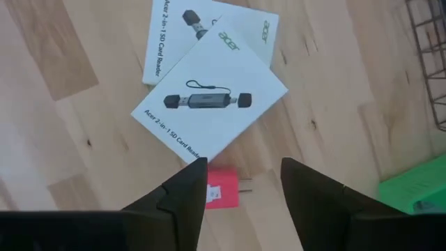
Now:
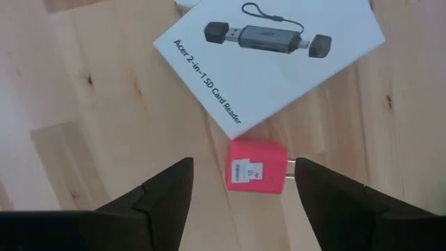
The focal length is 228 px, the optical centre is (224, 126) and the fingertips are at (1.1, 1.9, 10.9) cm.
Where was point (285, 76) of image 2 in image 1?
[225, 122]
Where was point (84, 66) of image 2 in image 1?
[85, 134]
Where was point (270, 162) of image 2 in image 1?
[225, 184]
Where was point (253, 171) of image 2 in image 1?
[214, 192]
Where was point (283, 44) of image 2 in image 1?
[219, 103]
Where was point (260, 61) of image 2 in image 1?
[206, 115]
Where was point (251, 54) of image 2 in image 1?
[199, 112]
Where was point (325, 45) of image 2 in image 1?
[247, 99]
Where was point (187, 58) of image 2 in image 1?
[155, 121]
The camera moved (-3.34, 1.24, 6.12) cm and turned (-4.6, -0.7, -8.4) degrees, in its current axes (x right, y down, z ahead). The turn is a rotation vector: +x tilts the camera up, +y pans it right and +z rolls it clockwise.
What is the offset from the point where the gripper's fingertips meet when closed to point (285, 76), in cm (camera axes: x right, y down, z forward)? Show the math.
Match in image 1: (225, 122)
Lens distortion: small
Without the rotation = (225, 122) rotated by (4.6, 0.7, 8.4) degrees = (230, 104)
Parallax in x = 230 − 285 = -55 px
Pixels from centre = 230 − 224 = 6 px
Depth = (focal length × move right − pixels from centre × move ahead) ÷ parallax = (228 × (-3.34) − 6 × 6.12) ÷ (-55) = (-761.52 − 36.72) ÷ (-55) = -798.24 ÷ (-55) = 14.5 cm
Right of the camera = (x − centre x) × depth ÷ focal length = (285 − 224) × 14.5 ÷ 228 = 3.9 cm
Down from the camera = (y − centre y) × depth ÷ focal length = (76 − 126) × 14.5 ÷ 228 = -3.2 cm
From the fingertips = (right, down, depth) − fingertips = (3.9, -3.2, 14.5) − (1.1, 1.9, 10.9) = (2.8, -5.1, 3.6) cm
Is that point where the fingertips would close? no
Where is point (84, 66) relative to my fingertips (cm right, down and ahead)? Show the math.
Match in image 1: (85, 134)
Lens distortion: small
Without the rotation = (85, 134) rotated by (4.6, 0.7, 8.4) degrees = (90, 96)
Parallax in y = 96 − 66 = 30 px
Pixels from centre = 96 − 126 = -30 px
Depth = (focal length × move down − pixels from centre × move ahead) ÷ parallax = (228 × 1.24 − (-30) × 6.12) ÷ 30 = (282.72 − (-183.6)) ÷ 30 = 466.32 ÷ 30 = 15.5 cm
Right of the camera ≈ -9.6 cm
Down from the camera ≈ -4.2 cm
From the fingertips = (right, down, depth) − fingertips = (-9.6, -4.2, 15.5) − (1.1, 1.9, 10.9) = (-10.7, -6.1, 4.6) cm
Is that point where the fingertips would close? no
